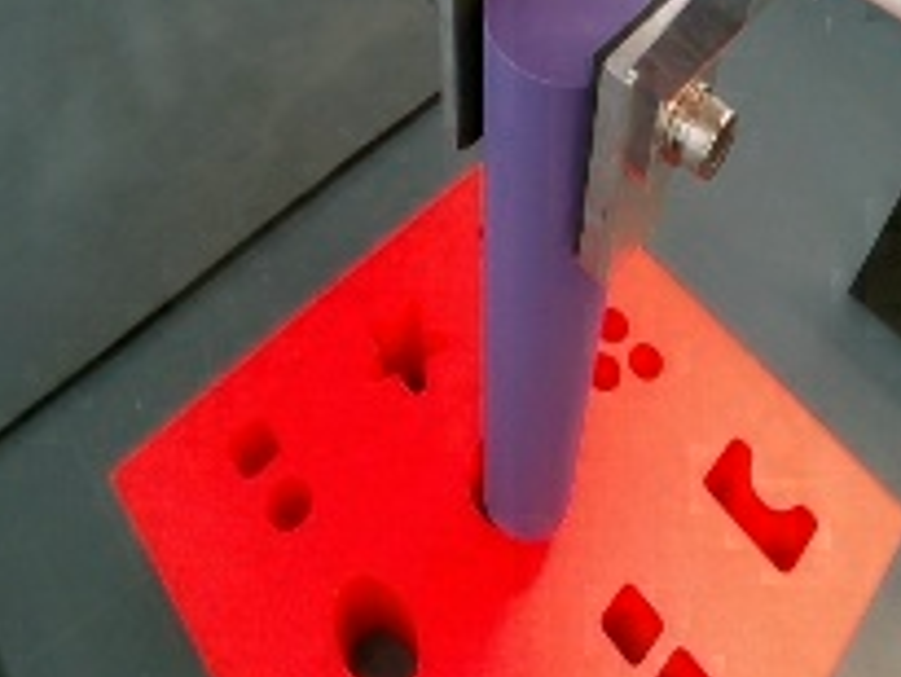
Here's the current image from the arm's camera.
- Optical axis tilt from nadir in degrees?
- 34°
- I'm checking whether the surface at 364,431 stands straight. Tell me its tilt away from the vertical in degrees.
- 89°
